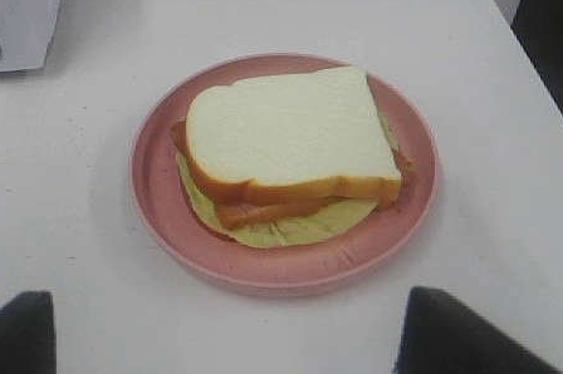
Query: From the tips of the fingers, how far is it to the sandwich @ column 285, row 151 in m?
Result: Roughly 0.285 m.
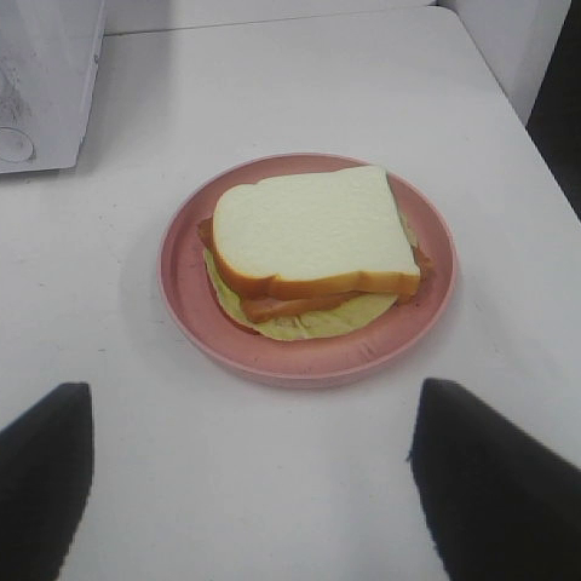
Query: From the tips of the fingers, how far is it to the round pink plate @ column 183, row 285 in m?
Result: Roughly 0.321 m.
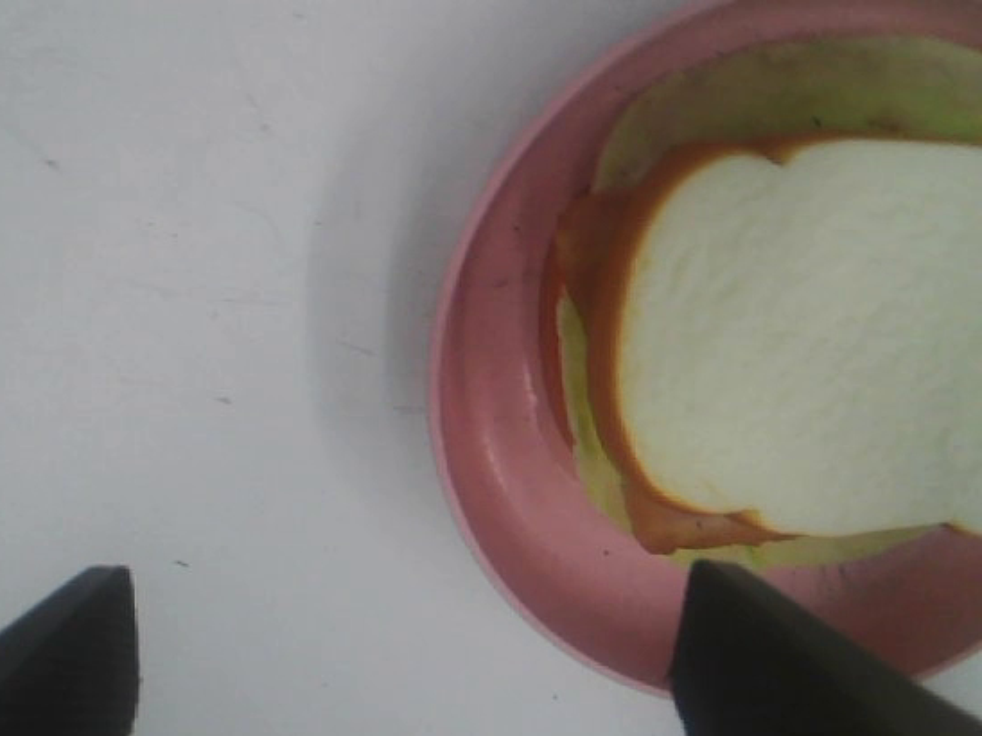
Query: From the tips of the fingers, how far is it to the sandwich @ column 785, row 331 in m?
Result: Roughly 0.149 m.
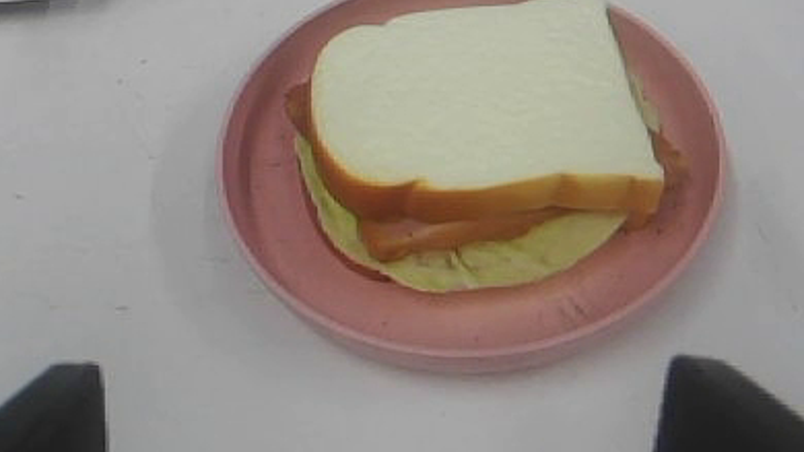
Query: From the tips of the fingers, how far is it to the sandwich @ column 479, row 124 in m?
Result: Roughly 0.289 m.
